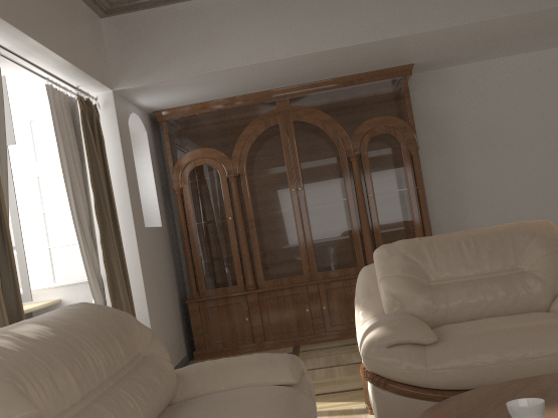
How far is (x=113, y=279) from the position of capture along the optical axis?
19.9 feet

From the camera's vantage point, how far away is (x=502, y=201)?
8.54 meters

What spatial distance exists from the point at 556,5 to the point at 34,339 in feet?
16.9

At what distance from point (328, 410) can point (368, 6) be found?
120 inches

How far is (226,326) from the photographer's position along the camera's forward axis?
8.03 m

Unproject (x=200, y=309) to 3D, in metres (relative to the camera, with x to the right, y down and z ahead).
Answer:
(-0.71, 0.92, 8.03)

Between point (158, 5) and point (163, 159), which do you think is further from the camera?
point (163, 159)

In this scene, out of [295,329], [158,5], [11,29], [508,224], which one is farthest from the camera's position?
[295,329]

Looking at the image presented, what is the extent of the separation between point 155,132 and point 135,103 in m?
0.89

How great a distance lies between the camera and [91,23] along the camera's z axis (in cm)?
634

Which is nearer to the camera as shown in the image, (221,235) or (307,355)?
(307,355)

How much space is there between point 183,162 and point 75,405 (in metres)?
5.74

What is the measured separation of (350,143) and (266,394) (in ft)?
16.4

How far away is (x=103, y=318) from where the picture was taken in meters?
3.30

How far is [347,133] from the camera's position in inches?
317

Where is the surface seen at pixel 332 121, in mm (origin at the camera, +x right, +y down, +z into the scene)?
(468, -782, 8051)

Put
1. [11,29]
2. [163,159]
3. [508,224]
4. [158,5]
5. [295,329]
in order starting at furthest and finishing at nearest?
[163,159]
[295,329]
[158,5]
[508,224]
[11,29]

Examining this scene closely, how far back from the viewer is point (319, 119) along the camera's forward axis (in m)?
8.07

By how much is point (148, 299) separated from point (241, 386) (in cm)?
330

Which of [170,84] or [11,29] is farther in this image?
[170,84]

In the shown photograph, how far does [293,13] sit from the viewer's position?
21.8 feet

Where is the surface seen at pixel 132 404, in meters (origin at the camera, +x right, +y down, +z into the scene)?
(-0.46, 0.62, 2.79)

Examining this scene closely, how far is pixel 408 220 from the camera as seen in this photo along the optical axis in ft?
26.3
